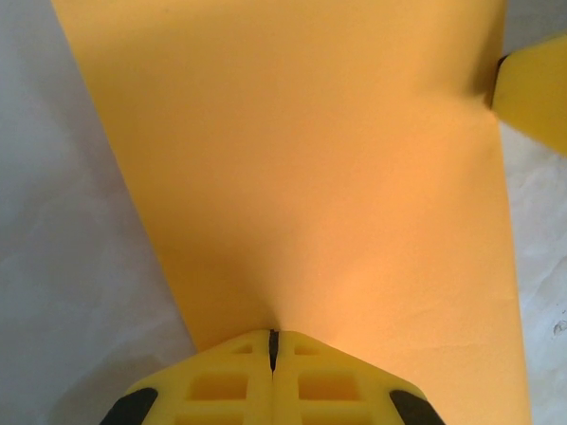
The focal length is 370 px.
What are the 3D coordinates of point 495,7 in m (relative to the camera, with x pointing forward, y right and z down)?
(0.098, 0.055, -0.053)

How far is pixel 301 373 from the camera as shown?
0.071 m

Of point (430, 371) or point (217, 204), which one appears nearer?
point (217, 204)

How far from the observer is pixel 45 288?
0.070 metres

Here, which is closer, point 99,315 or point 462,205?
point 99,315

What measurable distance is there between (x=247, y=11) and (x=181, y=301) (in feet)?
0.204

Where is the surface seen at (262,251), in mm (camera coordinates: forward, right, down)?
(87, -5, 9)

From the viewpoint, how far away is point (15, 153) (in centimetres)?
6.3

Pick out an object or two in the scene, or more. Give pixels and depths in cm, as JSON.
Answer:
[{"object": "paper", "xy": [304, 154], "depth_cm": 8.6}]

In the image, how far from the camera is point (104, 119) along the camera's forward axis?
68mm

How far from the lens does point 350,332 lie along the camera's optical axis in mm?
104

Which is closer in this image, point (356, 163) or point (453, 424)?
point (356, 163)

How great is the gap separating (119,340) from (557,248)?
0.144 meters

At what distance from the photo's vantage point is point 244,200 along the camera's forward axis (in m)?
0.082

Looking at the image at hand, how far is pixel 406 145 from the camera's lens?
0.097 meters

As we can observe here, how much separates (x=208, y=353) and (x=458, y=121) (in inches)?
3.41

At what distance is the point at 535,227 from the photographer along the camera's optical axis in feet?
0.414

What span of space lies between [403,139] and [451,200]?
0.026m
